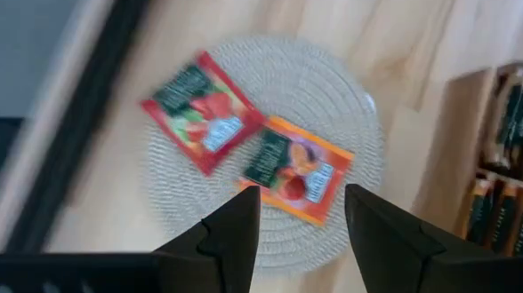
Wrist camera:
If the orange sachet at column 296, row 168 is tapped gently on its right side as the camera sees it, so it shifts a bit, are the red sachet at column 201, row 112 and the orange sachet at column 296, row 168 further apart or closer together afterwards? closer together
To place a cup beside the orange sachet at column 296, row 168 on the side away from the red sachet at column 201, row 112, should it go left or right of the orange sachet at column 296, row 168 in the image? right
